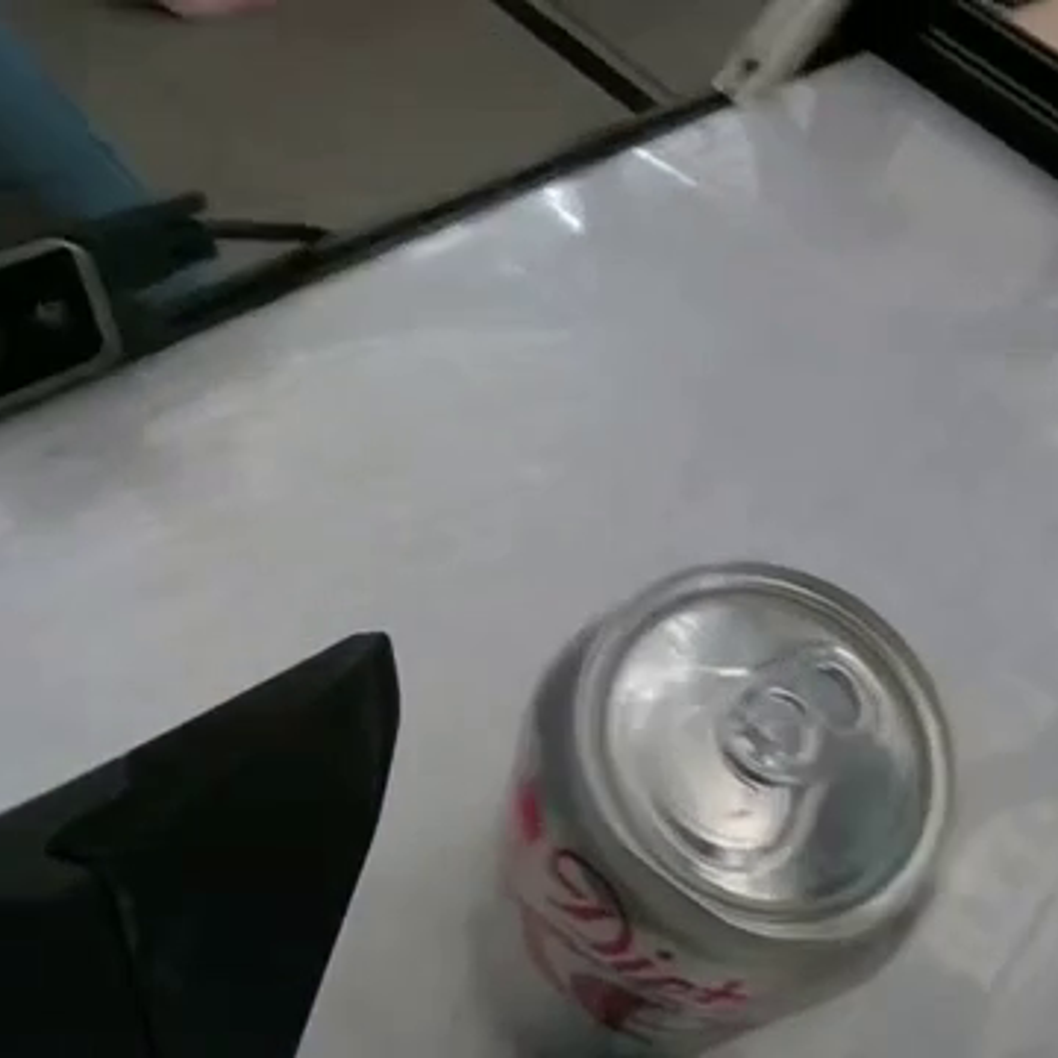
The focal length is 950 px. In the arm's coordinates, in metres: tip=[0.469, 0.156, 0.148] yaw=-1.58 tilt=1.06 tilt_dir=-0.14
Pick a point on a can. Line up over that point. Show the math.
Can: pixel (733, 762)
Going straight down, the gripper lands at: (693, 758)
Gap right in the image ~ 0.006 m
Gap up in the image ~ 0.000 m
Image right, in the arm's axes = (cos(yaw), sin(yaw)) = (cos(-1.58), sin(-1.58)) = (-0.009, -1.000)
Image up, in the arm's axes = (-sin(yaw), cos(yaw)) = (1.000, -0.009)
Move = gap right * image right + gap up * image up = 0.006 * (-0.009, -1.000) + 0.000 * (1.000, -0.009) = (0.000, -0.006) m
New position = tip + move = (0.469, 0.156) + (0.000, -0.006) = (0.469, 0.150) m
Length of the move = sqrt(0.000**2 + (-0.006)**2) = 0.006 m
Lined up before moving (within 0.02 m)? 0.006 < 0.02, so yes
